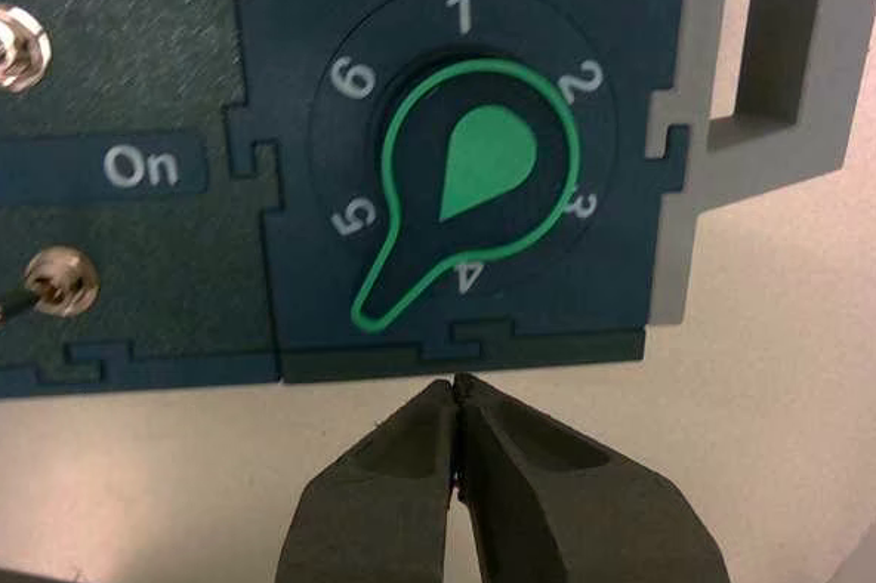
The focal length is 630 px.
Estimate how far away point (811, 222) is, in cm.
25.7
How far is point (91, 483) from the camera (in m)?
0.274
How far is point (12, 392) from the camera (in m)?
0.162
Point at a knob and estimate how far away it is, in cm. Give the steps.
Pixel: (481, 199)
Endpoints: (381, 185), (559, 218)
Apparent size = sqrt((559 - 381)**2 + (218 - 185)**2) = 181 px
True size ~ 3.8 cm
Depth = focal length * true size / apparent size = 630 * 3.8 / 181 = 13.2 cm
